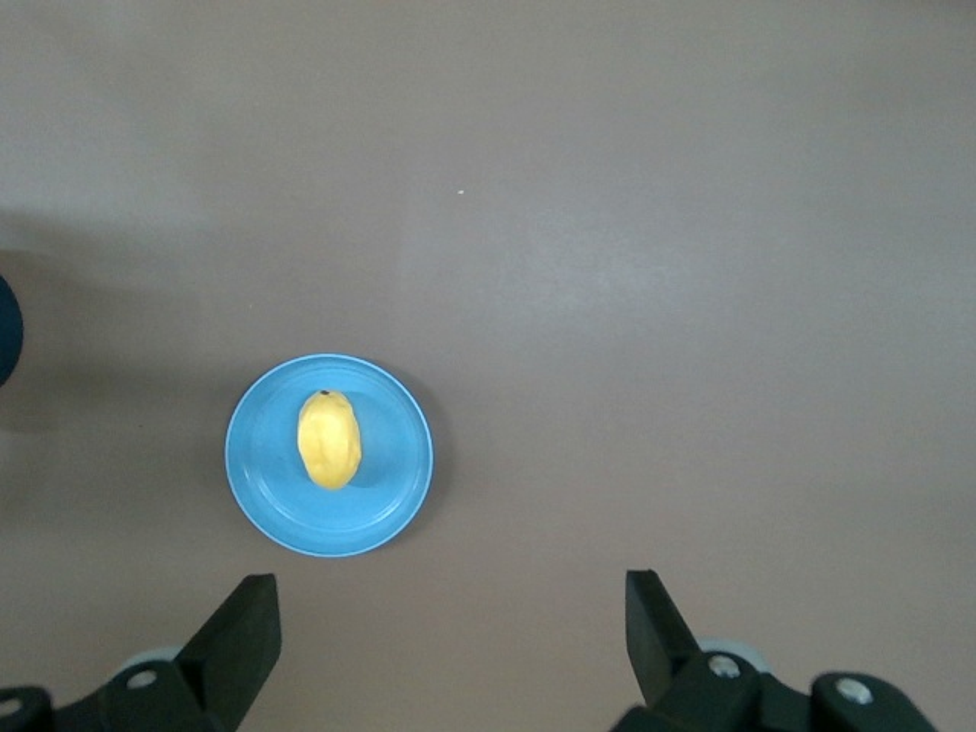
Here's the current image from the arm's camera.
What is the camera-relative position of the potato, in cm, with the axes x right, y down, z forward? -14.4, 6.3, 52.1
